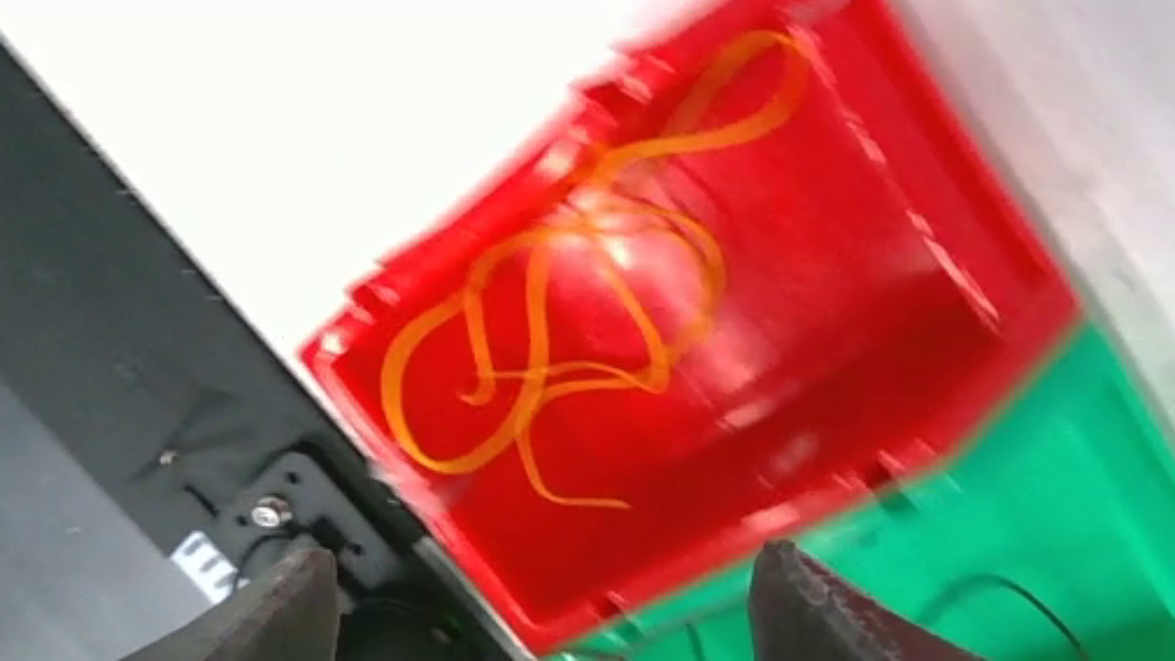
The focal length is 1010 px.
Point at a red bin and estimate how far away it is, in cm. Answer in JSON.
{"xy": [724, 315], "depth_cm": 32.4}
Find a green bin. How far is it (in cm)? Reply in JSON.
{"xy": [1113, 506], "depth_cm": 26.7}
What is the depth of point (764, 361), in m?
0.327
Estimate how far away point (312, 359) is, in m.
0.295
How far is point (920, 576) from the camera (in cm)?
34.1
